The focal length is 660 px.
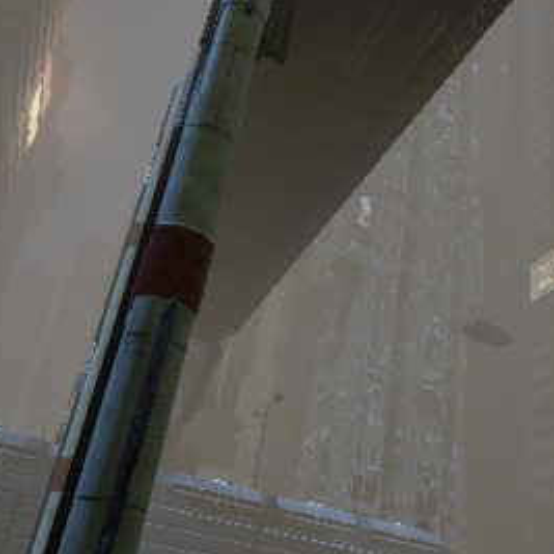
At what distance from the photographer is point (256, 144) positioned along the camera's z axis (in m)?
22.1

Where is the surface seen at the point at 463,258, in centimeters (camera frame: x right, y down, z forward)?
(2046, -174, 7146)

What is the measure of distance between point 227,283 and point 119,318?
20687 mm

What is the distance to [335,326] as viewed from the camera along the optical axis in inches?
2704

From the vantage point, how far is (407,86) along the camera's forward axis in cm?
1902

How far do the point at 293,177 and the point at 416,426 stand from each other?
40.5 meters

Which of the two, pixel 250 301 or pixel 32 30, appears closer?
pixel 250 301

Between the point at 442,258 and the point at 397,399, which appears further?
the point at 442,258

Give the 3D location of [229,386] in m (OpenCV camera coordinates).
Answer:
(-4.16, 10.22, 59.84)

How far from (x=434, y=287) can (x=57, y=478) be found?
51379 millimetres

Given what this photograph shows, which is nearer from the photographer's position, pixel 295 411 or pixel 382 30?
pixel 382 30

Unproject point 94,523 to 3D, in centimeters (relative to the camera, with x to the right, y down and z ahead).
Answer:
(-190, 262, 689)

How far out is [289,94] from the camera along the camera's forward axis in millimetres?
20059

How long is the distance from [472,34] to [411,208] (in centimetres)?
5446

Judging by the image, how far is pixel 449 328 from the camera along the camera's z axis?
66.3 meters

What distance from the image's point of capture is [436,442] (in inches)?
2279

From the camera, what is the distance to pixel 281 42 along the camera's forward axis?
12786mm

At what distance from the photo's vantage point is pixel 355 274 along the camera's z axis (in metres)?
67.8

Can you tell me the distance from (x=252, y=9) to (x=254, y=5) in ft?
0.23

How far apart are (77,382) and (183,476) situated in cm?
820

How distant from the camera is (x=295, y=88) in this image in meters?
19.8

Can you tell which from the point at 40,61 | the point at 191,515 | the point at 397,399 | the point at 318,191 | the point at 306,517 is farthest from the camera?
the point at 40,61

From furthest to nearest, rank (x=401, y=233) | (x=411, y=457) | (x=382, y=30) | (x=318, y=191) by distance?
1. (x=401, y=233)
2. (x=411, y=457)
3. (x=318, y=191)
4. (x=382, y=30)
